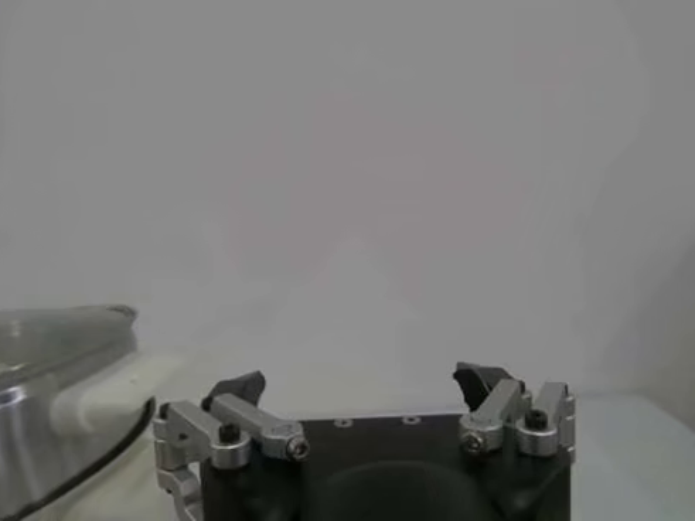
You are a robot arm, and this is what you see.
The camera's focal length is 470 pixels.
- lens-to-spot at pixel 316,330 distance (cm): 60.5
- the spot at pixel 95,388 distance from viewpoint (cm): 25.3
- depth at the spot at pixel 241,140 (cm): 56.3
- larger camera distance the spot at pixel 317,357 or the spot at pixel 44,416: spot at pixel 317,357
